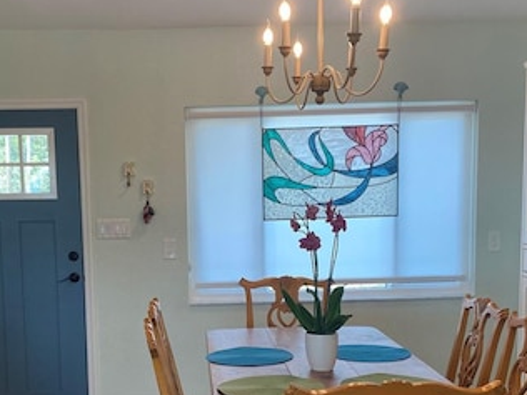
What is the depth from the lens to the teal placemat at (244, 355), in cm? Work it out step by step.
Edges: (206, 356), (292, 356)
True size across the view ≈ 34.9 cm
Size in pixels = 292 − 206 = 86 px
Focal length ≈ 700 px
Distance = focal length × true size / size in pixels = 700 × 34.9 / 86 = 284.1 cm
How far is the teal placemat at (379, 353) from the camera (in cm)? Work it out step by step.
Edges: (337, 352), (411, 354)
True size across the view ≈ 30.0 cm
Size in pixels = √((411 − 337)² + (354 − 352)²) = 74 px
Distance = focal length × true size / size in pixels = 700 × 30.0 / 74 = 283.8 cm
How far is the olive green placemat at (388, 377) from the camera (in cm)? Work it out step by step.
Edges: (342, 381), (424, 381)
True size across the view ≈ 28.5 cm
Size in pixels = 424 − 342 = 82 px
Distance = focal length × true size / size in pixels = 700 × 28.5 / 82 = 243.3 cm
